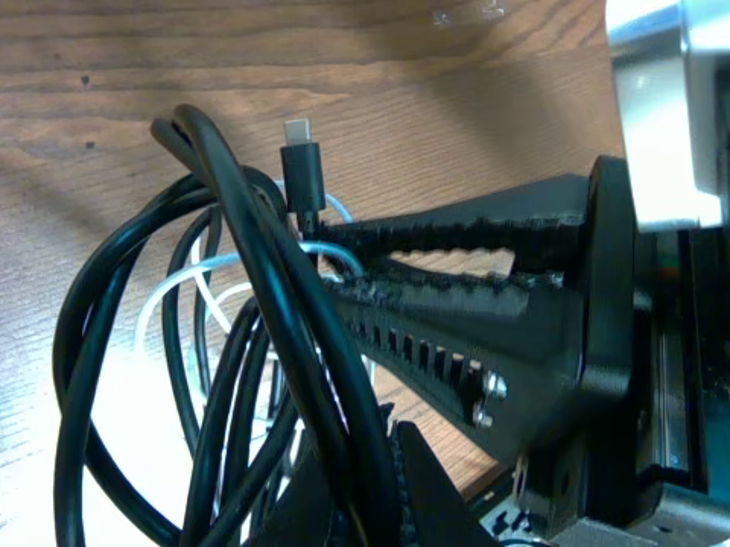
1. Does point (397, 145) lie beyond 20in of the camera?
No.
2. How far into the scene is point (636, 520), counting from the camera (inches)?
It's roughly 3.6in from the lens.
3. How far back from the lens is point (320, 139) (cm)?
Around 35.6cm.
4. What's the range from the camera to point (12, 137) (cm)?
That's 26.0cm.
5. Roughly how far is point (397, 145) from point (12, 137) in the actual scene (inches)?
About 9.9in, straight-line.
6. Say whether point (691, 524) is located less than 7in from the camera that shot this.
Yes.
